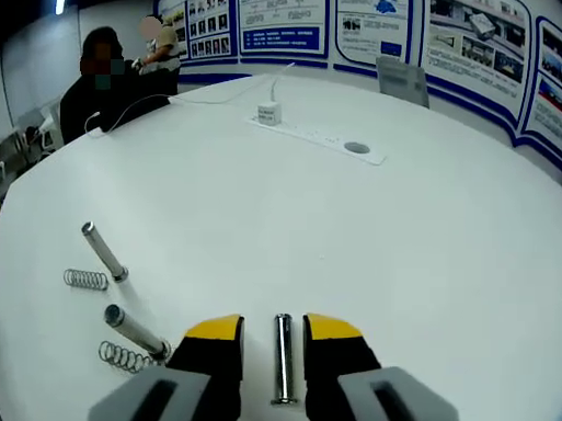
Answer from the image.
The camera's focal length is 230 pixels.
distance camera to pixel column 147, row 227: 204 mm.
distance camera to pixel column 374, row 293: 155 mm.
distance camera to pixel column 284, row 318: 132 mm.
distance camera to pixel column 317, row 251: 187 mm.
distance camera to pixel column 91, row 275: 149 mm.
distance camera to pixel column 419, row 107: 653 mm.
